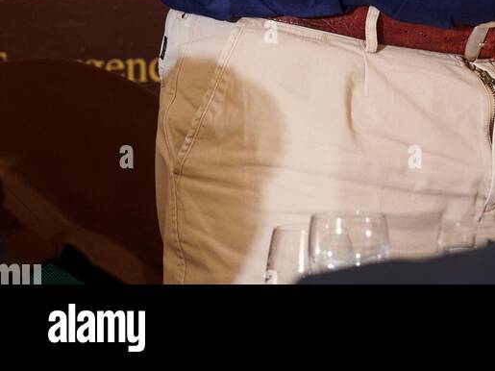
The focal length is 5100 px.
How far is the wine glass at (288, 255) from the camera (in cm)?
439.3
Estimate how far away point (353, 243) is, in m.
4.392
